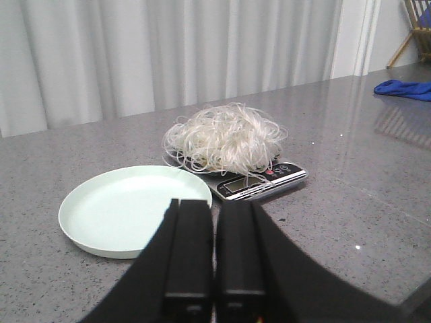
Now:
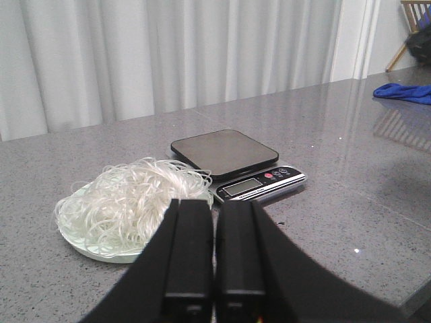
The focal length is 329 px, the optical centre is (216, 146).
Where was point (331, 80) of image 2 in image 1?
[332, 77]
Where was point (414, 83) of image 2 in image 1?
[415, 80]
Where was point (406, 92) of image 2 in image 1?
[407, 89]
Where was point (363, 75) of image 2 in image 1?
[364, 72]
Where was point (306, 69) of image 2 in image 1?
[307, 66]
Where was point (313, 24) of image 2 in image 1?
[314, 21]
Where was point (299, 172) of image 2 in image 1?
[300, 169]
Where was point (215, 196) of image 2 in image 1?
[215, 193]
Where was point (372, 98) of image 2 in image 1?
[372, 95]
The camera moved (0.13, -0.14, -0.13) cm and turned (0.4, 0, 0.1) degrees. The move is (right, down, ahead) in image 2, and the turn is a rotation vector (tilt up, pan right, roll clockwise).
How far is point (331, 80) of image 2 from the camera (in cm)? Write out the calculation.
Match in image 1: (332, 77)
Lens distortion: small
With the camera's turn undone = (332, 77) rotated by (-0.4, 0, -0.1) degrees = (332, 79)
Parallax in x = 332 - 331 = 1 px, too small to triangulate
Depth: about 117.3 cm
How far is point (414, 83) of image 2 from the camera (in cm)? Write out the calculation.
Match in image 1: (415, 80)
Lens distortion: small
With the camera's turn undone = (415, 80) rotated by (-0.4, 0, -0.1) degrees = (415, 82)
Parallax in x = 415 - 414 = 1 px, too small to triangulate
Depth: about 111.6 cm
